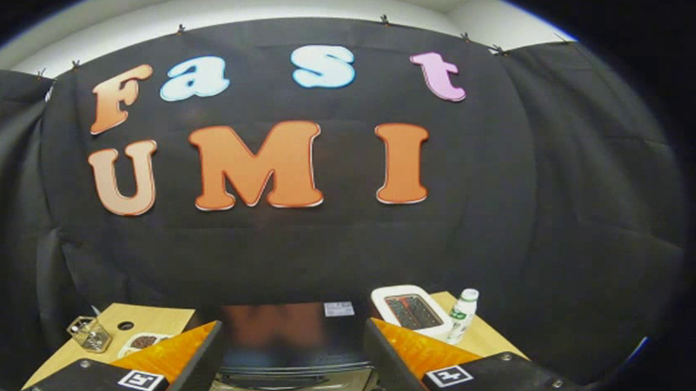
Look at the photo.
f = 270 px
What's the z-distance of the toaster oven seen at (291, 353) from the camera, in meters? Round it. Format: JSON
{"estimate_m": 0.35}
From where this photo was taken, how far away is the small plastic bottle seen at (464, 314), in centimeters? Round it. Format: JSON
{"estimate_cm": 53}
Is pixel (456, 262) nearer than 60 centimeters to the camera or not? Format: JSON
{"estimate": false}
